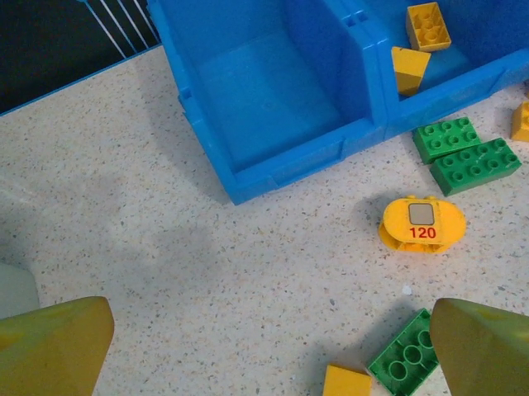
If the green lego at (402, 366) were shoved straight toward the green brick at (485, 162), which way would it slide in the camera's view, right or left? right
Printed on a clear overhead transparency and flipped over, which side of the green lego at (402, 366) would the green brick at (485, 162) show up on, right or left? left
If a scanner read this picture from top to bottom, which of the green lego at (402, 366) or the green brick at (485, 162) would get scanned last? the green lego
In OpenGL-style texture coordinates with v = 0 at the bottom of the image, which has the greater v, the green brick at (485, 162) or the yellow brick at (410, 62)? the yellow brick
